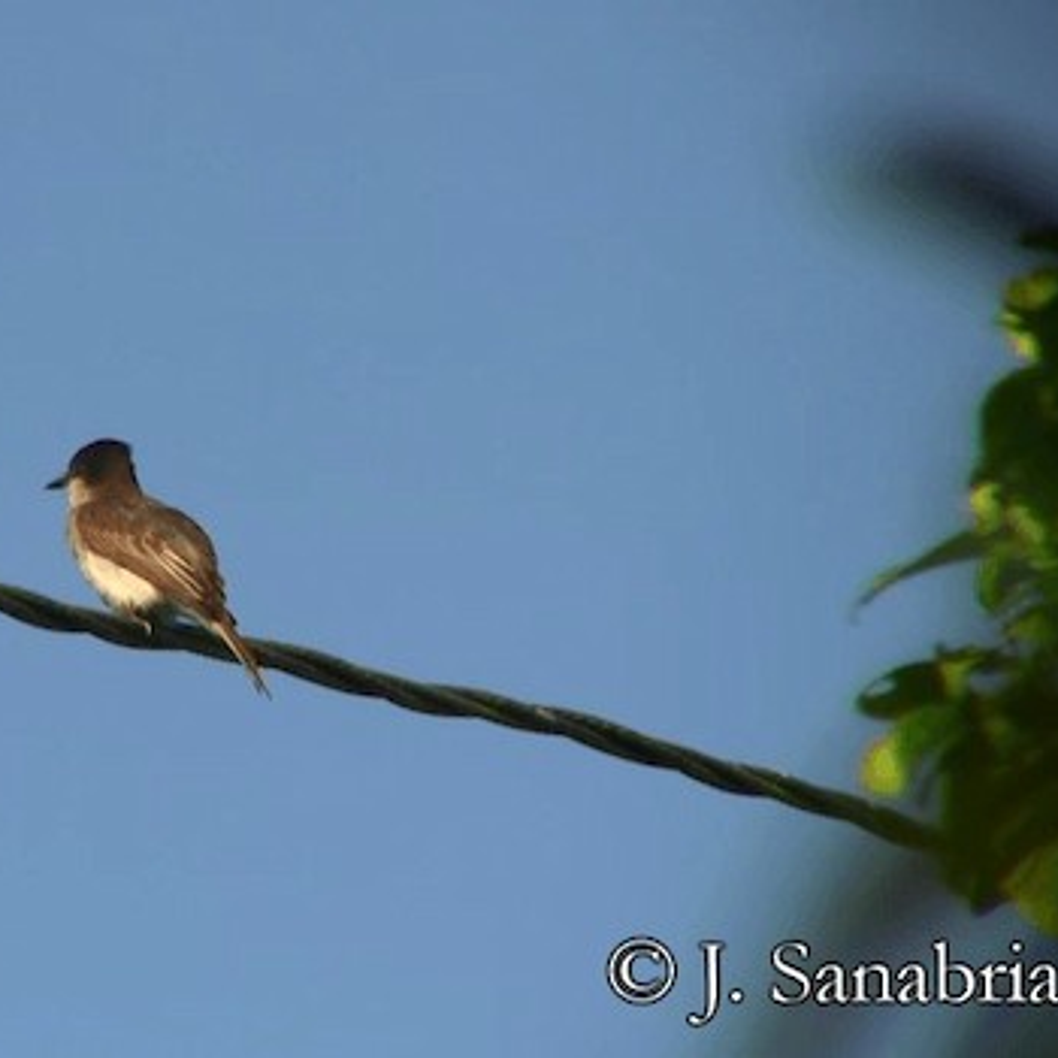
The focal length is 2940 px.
Input: What does the bird @ 143,548 measure across, in feet?
Output: 0.2 ft.
Input: How far does the bird @ 143,548 extend at its longest, in feet?
Output: 0.5 ft.
Input: What is the depth value of the bird @ 143,548, in feet?
Output: 4.8 ft.
